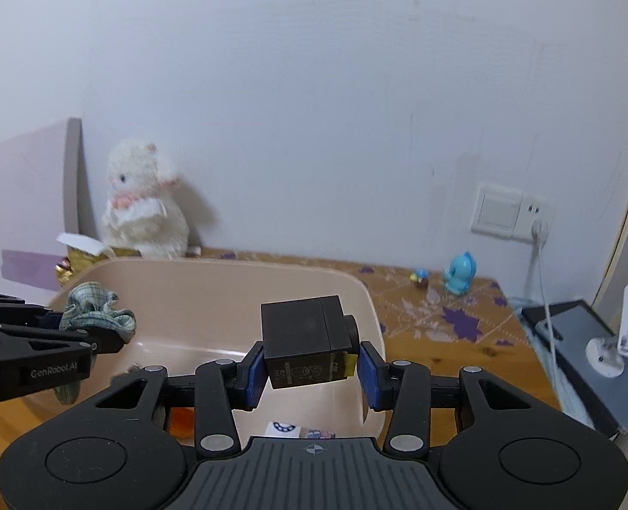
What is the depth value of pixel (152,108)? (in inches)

Pixel (152,108) appears at a camera distance of 19.6 in.

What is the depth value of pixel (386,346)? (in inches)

Pixel (386,346) appears at a camera distance of 15.2 in.

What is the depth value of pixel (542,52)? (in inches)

Pixel (542,52) appears at a camera distance of 14.4 in.

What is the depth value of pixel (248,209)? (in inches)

Pixel (248,209) appears at a camera distance of 22.5 in.

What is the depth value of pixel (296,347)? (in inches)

Pixel (296,347) appears at a camera distance of 4.7 in.

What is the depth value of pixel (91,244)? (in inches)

Pixel (91,244) appears at a camera distance of 15.2 in.

